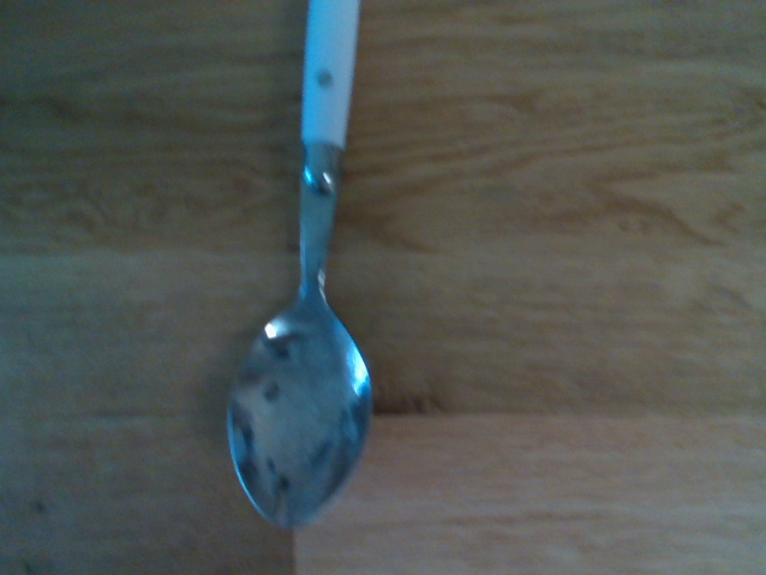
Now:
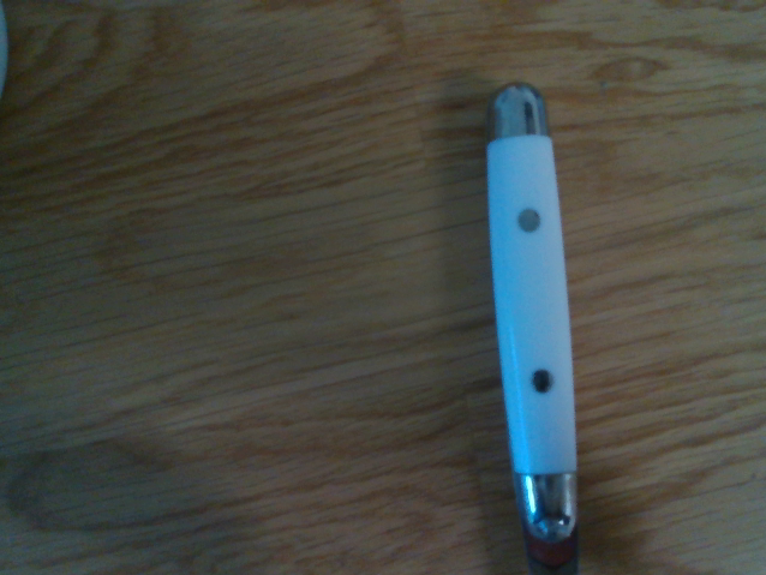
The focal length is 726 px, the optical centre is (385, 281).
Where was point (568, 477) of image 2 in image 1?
[335, 149]
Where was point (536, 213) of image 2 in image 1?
out of view
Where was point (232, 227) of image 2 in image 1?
out of view
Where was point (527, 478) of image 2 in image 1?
[308, 145]
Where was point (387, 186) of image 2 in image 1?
out of view
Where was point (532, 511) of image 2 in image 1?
[305, 169]
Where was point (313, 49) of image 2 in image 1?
out of view
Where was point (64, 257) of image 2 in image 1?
out of view
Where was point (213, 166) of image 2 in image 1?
out of view
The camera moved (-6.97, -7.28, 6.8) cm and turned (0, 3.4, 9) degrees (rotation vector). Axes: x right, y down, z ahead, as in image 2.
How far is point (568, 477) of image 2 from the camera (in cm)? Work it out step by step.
Same point in image 1: (335, 149)
Lens distortion: small
Corrected for the turn = (335, 149) rotated by (0, -3.4, -9) degrees = (271, 161)
Disparity in y = 161 - 477 = -316 px
Pixels from centre = 161 - 281 = -120 px
Depth = (focal length · move down - pixels from centre · move ahead) / disparity = (726 · (-7.28) - (-120) · 6.8) / (-316) = (-5285.28 - (-816)) / (-316) = -4469.28 / (-316) = 14.1 cm
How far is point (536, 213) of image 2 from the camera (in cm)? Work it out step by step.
Same point in image 1: out of view, so can't triangulate
Depth by eye ≈ 14.9 cm
